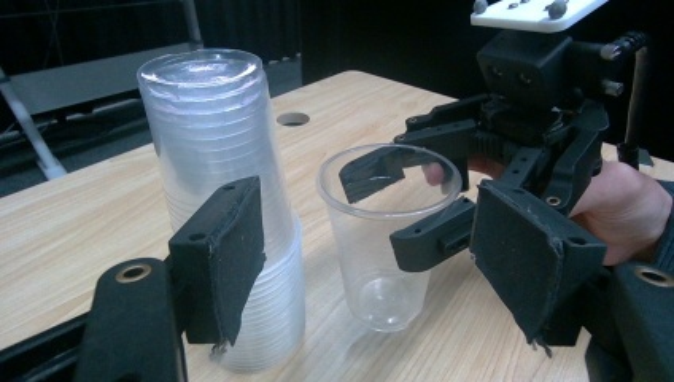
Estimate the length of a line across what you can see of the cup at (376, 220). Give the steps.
Actual size ~ 10.1 cm
Endpoints: (349, 306), (400, 146)
Size in pixels = sqrt((400 - 349)**2 + (306 - 146)**2) = 168 px
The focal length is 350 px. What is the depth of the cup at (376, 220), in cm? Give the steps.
Distance from the camera = focal length * actual size / size in pixels = 350 * 10.1 / 168 = 21.0 cm
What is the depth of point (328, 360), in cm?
22.9
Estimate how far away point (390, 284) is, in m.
0.182
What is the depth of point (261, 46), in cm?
242.5
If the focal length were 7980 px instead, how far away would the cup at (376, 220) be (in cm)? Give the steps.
Distance from the camera = focal length * actual size / size in pixels = 7980 * 10.1 / 168 = 479.8 cm
